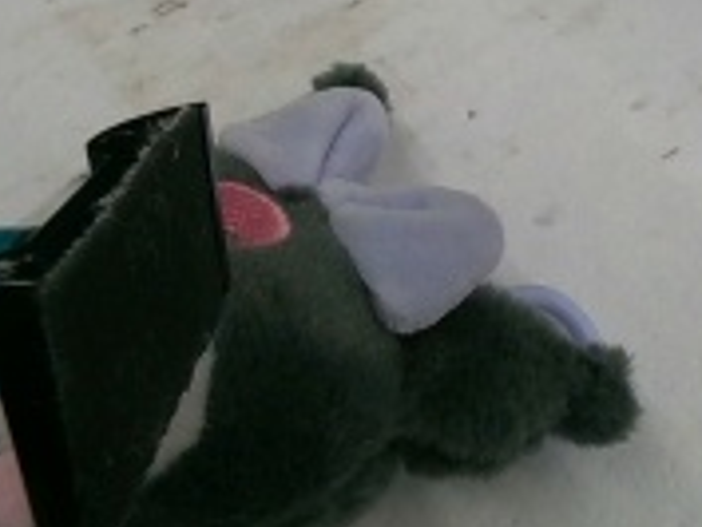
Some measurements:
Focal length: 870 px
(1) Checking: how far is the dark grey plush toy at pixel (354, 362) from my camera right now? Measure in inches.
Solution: about 4.6 in
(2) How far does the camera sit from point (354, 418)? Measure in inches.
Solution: about 4.6 in
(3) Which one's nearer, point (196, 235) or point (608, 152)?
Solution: point (196, 235)
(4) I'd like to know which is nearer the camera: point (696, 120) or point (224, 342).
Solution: point (224, 342)
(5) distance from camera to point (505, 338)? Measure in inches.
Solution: about 5.0 in
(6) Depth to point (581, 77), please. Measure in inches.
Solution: about 7.6 in
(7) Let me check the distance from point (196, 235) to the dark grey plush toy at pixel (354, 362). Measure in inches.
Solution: about 1.2 in
